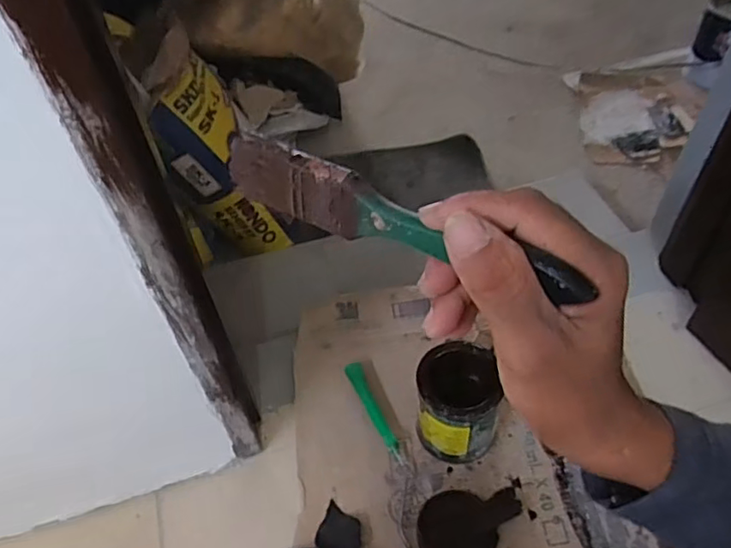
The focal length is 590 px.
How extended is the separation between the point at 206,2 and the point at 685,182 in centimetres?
100.9

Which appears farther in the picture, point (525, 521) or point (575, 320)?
point (525, 521)

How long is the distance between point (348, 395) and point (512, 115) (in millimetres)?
1099

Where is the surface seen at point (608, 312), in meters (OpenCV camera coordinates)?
(0.096, 0.015, 0.231)

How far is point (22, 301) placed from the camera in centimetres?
71.4

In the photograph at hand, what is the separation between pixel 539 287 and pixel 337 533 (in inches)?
22.38

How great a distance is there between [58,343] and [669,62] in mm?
1807

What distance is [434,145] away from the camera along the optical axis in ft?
5.36

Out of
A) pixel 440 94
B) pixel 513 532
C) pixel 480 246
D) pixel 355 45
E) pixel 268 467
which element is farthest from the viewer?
pixel 440 94

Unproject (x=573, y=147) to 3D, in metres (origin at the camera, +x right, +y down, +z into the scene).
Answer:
(0.550, -0.333, 1.538)

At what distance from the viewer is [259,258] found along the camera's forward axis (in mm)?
1233

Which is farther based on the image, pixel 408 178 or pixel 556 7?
pixel 556 7

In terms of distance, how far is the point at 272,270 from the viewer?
124.0 cm

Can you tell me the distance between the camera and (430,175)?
5.080 feet

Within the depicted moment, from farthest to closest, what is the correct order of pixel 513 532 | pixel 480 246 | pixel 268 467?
1. pixel 268 467
2. pixel 513 532
3. pixel 480 246

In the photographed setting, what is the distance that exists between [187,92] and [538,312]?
3.408 feet

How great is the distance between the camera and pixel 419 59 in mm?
1992

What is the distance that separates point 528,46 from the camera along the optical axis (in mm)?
2098

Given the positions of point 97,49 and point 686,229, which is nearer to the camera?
point 97,49

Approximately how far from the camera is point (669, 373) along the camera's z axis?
0.90 m

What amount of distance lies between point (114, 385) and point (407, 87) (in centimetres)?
148.3

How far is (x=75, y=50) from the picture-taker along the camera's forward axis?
0.36m

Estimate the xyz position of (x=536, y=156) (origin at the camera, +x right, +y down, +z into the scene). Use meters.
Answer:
(0.460, -0.318, 1.575)
